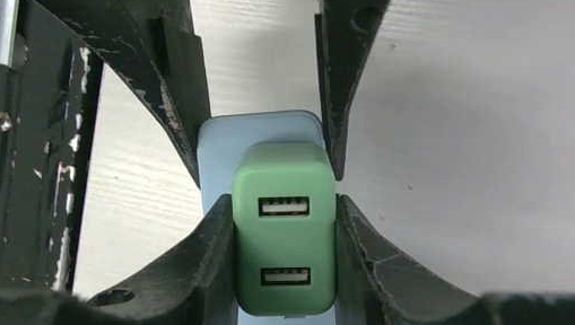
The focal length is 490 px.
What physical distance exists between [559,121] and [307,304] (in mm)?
170

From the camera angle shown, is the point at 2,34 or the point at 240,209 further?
the point at 2,34

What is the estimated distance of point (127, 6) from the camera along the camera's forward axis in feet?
0.38

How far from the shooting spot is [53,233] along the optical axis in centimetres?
27.6

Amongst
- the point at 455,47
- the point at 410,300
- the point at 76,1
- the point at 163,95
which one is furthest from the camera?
the point at 455,47

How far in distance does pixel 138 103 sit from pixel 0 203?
0.337 feet

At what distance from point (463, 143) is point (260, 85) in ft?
0.34

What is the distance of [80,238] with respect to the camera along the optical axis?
0.900ft

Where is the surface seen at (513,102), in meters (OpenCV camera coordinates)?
(0.108, -0.029, 0.230)

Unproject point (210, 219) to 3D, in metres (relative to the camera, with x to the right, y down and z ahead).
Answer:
(-0.018, 0.014, 0.118)

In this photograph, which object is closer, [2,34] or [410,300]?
[410,300]

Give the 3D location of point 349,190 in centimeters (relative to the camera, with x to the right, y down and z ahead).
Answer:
(3.1, 1.4, 24.6)

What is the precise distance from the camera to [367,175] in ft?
0.80

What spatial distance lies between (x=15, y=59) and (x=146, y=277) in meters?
0.24

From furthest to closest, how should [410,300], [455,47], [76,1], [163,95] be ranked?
[455,47]
[163,95]
[76,1]
[410,300]

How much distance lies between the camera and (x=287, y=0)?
0.24 meters

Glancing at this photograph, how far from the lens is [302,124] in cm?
16.1

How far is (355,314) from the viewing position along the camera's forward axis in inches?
3.45

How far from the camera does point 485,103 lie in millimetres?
232

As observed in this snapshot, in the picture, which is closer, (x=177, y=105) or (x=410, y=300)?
(x=410, y=300)

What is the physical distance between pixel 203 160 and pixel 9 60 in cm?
17.9

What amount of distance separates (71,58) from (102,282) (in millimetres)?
126

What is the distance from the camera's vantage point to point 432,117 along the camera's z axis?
0.778ft
